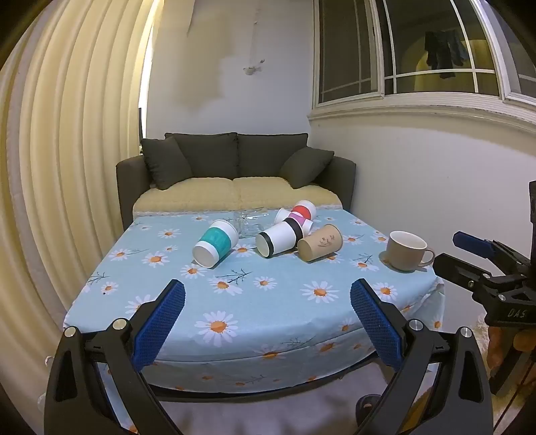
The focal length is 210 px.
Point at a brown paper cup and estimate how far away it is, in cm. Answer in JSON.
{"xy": [320, 247], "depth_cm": 42.7}
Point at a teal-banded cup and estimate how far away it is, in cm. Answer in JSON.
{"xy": [216, 248], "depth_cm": 39.1}
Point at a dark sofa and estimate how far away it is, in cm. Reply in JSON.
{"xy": [235, 161], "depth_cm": 145.1}
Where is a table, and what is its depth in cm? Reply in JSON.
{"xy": [261, 338], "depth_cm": 26.3}
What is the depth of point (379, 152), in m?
0.914
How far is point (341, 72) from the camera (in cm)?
108.7
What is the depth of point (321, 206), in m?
1.103
